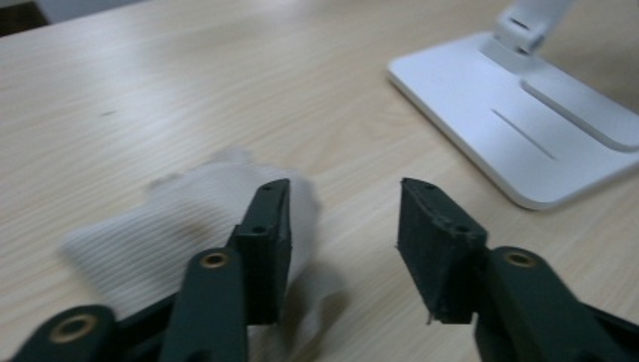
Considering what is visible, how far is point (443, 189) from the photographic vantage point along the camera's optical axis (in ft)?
0.699

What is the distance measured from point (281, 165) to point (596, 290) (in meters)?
0.193

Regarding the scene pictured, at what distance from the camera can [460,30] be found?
35.0 centimetres

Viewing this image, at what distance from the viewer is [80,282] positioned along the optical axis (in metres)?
0.173

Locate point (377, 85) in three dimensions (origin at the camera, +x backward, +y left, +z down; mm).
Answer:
(-287, -51, -84)

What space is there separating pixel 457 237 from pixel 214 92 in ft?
0.846

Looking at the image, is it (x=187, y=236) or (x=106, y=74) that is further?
(x=106, y=74)

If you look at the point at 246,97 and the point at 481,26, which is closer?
the point at 246,97

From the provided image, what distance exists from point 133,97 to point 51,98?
6.9 centimetres

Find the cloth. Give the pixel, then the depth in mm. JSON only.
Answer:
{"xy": [174, 219], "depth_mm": 147}

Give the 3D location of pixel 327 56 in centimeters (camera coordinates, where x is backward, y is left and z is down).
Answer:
(-31.8, -0.8, -12.1)

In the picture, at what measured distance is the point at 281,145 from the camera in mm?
240

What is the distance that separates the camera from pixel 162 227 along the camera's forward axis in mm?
148

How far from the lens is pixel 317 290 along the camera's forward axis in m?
0.170

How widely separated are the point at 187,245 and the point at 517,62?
0.931 ft

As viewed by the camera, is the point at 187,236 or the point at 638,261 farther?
the point at 638,261

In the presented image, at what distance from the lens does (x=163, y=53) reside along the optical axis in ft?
1.064

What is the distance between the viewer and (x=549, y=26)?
24.8 cm
